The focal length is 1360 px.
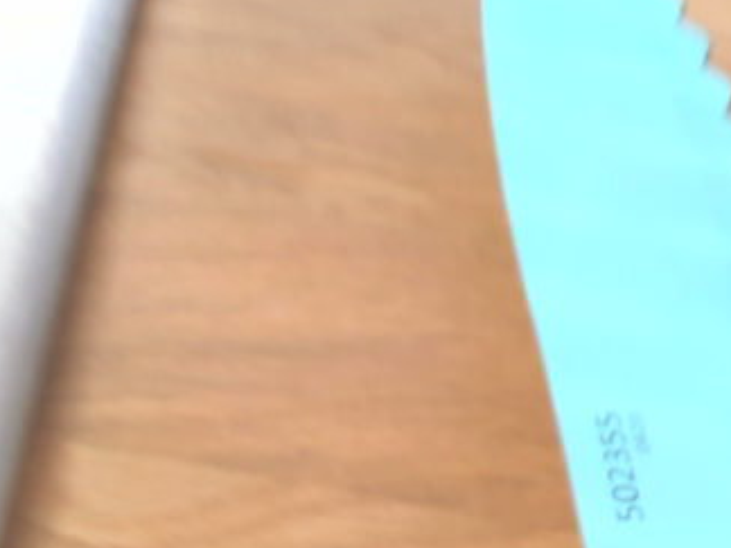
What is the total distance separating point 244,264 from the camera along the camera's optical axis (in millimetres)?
262

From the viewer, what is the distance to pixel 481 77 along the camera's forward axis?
0.265 metres

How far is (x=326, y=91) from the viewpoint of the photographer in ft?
0.874

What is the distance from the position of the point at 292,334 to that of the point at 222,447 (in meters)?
0.024

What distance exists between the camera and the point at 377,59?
267 millimetres

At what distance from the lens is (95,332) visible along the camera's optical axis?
0.262 m

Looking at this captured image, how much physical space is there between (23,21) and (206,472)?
93 millimetres

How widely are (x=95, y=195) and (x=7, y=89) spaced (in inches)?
1.01

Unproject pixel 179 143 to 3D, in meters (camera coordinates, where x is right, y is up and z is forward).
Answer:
(-0.036, 0.025, 0.267)

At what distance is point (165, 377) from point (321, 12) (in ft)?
0.252

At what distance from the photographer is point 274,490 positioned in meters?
0.255

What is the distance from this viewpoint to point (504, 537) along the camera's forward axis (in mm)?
251

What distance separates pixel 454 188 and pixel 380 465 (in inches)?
2.12

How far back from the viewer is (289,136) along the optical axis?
10.45 inches

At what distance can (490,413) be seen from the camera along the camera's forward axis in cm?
25.4

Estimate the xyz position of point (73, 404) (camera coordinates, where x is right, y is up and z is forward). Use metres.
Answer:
(-0.054, -0.024, 0.261)

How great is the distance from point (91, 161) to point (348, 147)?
4.9cm

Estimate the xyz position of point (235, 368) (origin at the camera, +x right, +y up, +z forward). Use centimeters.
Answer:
(-2.4, -1.7, 25.9)
